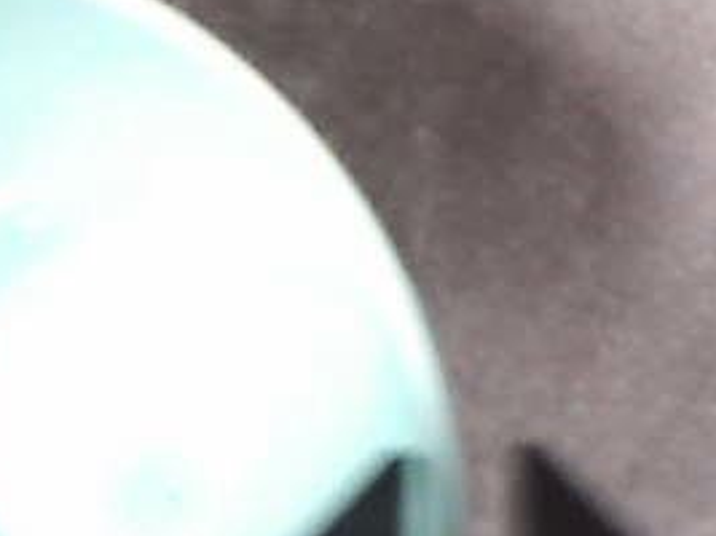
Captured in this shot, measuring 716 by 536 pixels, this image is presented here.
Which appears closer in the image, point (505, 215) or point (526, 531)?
point (526, 531)

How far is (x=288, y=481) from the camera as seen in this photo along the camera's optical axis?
0.16 m

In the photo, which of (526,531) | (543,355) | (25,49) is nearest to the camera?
(526,531)

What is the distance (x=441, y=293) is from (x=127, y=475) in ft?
0.16

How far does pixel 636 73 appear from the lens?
0.16 m

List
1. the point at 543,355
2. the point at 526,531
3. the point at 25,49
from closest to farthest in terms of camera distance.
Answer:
1. the point at 526,531
2. the point at 25,49
3. the point at 543,355

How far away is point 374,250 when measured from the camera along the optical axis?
11.4cm

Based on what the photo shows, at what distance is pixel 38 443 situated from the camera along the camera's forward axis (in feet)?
0.57

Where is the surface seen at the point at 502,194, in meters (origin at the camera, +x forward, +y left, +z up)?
(0.163, -0.020, 0.010)

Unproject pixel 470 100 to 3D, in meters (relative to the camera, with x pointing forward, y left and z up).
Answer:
(0.164, -0.015, 0.023)

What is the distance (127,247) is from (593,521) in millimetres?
86

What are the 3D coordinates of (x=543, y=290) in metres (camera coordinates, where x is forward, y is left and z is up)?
(0.161, -0.025, -0.003)

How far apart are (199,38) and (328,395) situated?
0.06 meters

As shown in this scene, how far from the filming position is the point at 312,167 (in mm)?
116

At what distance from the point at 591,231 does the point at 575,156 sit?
1.0 centimetres

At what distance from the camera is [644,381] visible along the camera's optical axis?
158mm

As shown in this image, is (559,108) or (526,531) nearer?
(526,531)

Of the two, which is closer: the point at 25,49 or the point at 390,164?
the point at 25,49

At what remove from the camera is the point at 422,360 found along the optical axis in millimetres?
113

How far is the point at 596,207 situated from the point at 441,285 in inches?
0.93

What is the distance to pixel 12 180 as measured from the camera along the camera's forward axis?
0.17 meters

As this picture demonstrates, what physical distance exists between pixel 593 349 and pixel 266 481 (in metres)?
0.05

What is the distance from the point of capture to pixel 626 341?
0.520 feet
